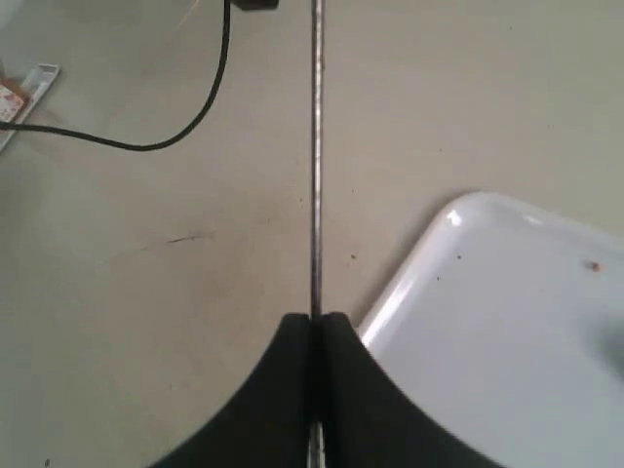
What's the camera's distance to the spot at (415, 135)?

around 383 mm

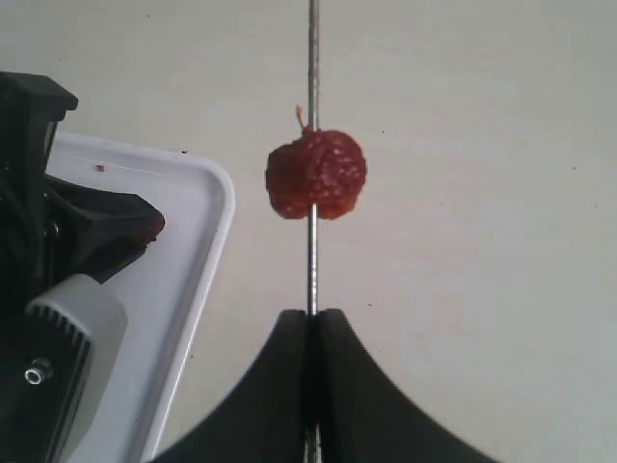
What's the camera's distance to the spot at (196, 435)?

around 67 mm

